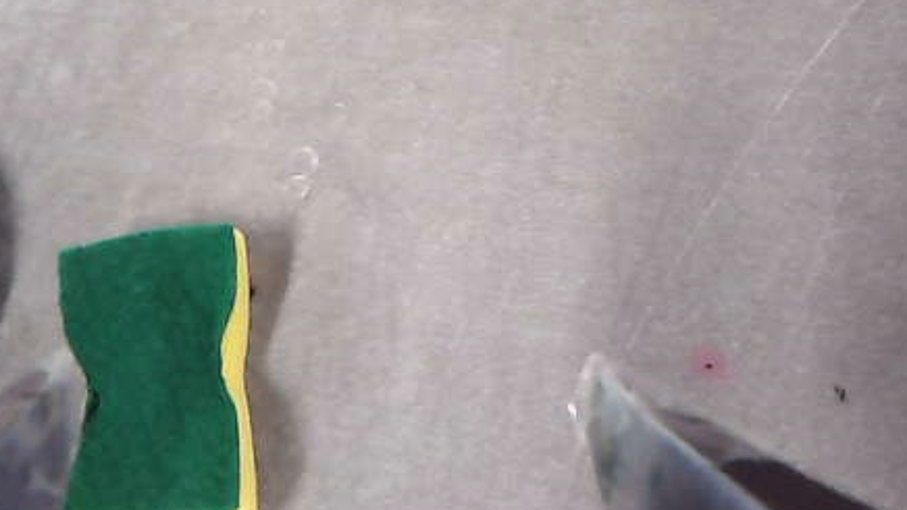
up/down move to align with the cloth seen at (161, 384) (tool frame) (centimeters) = 9.2 down
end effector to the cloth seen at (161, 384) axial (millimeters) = 147
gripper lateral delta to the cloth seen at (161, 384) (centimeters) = 5.6 left
